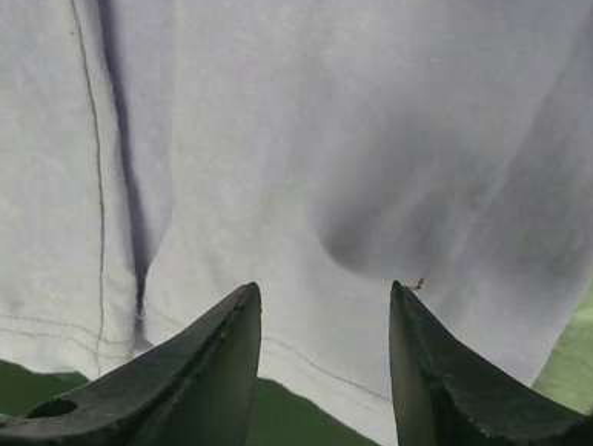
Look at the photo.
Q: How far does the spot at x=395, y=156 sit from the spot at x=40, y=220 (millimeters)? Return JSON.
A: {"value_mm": 114}
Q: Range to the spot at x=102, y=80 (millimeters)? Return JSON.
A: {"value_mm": 165}
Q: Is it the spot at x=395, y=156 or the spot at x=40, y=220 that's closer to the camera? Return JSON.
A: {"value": "spot at x=395, y=156"}
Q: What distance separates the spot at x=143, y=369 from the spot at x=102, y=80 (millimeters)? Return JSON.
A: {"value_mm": 97}
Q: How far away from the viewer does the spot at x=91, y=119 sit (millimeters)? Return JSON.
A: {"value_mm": 172}
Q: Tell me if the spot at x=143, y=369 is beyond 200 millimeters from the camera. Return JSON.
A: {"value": false}
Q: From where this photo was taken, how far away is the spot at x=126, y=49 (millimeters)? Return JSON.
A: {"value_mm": 162}
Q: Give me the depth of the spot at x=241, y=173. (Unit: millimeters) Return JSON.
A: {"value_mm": 172}
